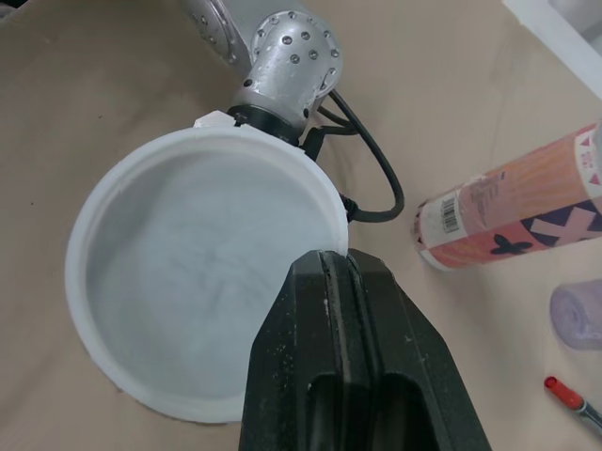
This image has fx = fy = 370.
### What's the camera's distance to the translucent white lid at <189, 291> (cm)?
Its depth is about 10.6 cm.

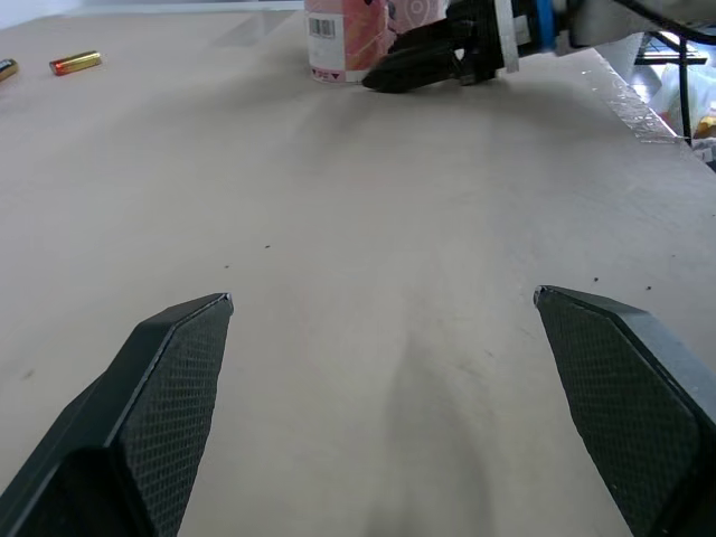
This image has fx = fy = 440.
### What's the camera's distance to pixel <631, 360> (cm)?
Its depth is about 6.9 cm.

